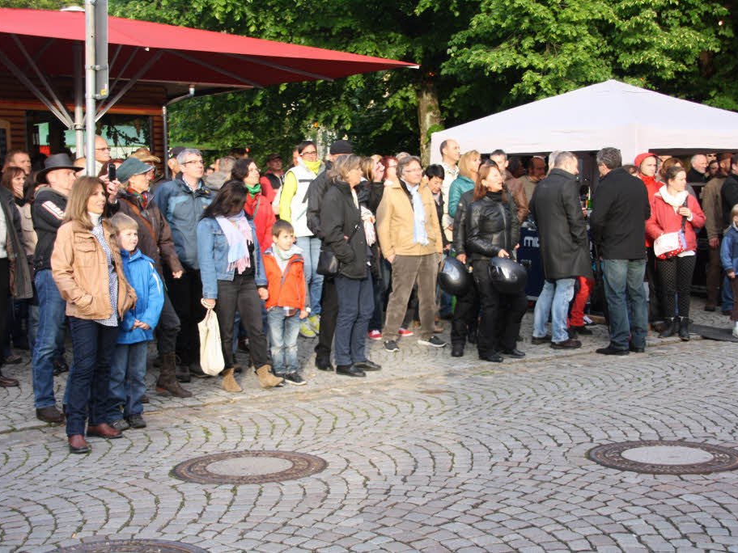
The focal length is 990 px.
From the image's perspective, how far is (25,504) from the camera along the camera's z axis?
520 cm

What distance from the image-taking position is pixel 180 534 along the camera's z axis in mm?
4700

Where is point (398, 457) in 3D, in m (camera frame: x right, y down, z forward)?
(0.18, 1.11, 6.08)

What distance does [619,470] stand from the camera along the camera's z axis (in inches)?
225

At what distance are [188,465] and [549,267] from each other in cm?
519

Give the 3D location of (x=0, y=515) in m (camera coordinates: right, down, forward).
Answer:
(-1.88, 1.22, 5.02)

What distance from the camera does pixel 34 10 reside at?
1131 cm

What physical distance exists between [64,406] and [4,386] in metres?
2.06

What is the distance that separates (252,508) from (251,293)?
3.20m

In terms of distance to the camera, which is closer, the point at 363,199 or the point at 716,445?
the point at 716,445

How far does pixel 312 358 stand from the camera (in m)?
9.57

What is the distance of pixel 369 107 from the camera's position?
2660cm

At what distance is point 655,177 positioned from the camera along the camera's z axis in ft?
36.4

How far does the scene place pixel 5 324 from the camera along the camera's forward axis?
7.94 m

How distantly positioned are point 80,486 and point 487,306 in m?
4.83

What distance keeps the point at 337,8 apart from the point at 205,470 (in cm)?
1958

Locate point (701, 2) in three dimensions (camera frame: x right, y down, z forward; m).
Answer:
(7.11, -5.88, 21.23)

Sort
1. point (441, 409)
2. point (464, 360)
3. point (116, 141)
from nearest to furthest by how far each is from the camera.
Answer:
point (441, 409) → point (464, 360) → point (116, 141)

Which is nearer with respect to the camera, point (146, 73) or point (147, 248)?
point (147, 248)

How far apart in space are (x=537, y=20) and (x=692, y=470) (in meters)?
16.1

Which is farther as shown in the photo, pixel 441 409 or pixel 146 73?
pixel 146 73

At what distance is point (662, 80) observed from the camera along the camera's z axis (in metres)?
22.3

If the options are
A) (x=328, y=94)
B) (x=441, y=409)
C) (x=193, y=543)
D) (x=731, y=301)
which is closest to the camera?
(x=193, y=543)
